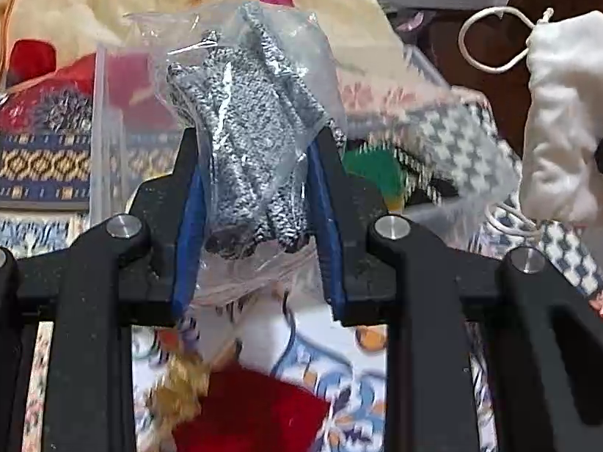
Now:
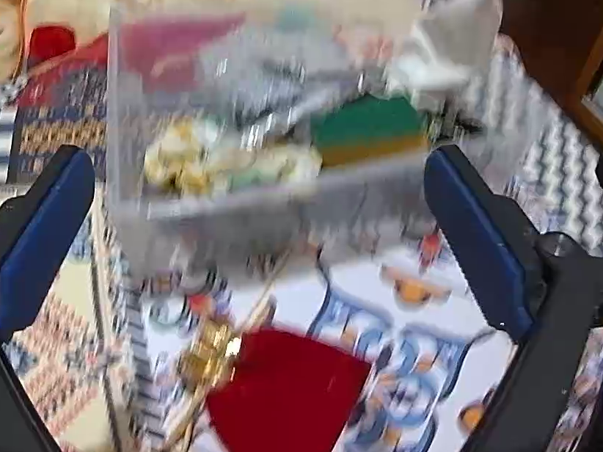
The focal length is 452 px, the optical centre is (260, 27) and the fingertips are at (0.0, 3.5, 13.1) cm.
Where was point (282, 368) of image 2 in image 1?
[245, 404]
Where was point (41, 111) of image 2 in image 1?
[22, 136]
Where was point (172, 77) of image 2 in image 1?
[151, 112]
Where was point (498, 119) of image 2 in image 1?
[468, 175]
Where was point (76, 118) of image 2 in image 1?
[57, 146]
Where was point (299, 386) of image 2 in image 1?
[261, 421]
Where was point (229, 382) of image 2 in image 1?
[196, 415]
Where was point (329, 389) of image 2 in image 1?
[289, 425]
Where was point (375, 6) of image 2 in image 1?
[355, 48]
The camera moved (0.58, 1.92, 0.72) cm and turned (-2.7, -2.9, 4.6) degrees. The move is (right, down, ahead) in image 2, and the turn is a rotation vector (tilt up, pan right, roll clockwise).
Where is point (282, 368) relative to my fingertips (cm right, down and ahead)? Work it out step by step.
Same point in image 1: (245, 404)
Lens distortion: large, but it has little effect on this depth
Corrected for the turn = (245, 404) rotated by (2.7, 2.9, -4.6) degrees = (296, 369)
Disparity in x = 296 - 282 = 14 px
Pixels from centre = 296 - 260 = 36 px
Depth = (focal length × move right - pixels from centre × move ahead) / disparity = (452 × 0.58 - 36 × 0.72) / 14 = (262.16 - 25.92) / 14 = 236.24 / 14 = 16.9 cm
Right of the camera ≈ 1.0 cm
Down from the camera ≈ 16.1 cm
Offset = (right, down, depth) - fingertips = (1.0, 16.1, 16.9) - (0.0, 3.5, 13.1) = (1.0, 12.6, 3.8) cm
Would closing now pinch that exact spot? no
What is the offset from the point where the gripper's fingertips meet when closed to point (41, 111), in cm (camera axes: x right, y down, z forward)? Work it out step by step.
Same point in image 1: (22, 136)
Lens distortion: too large to triangulate
Estimated depth ≈ 31.1 cm
Right of the camera ≈ -16.7 cm
Down from the camera ≈ 6.4 cm
Offset = (right, down, depth) - fingertips = (-16.7, 6.4, 31.1) - (0.0, 3.5, 13.1) = (-16.7, 2.9, 18.0) cm
Would closing now pinch that exact spot? no
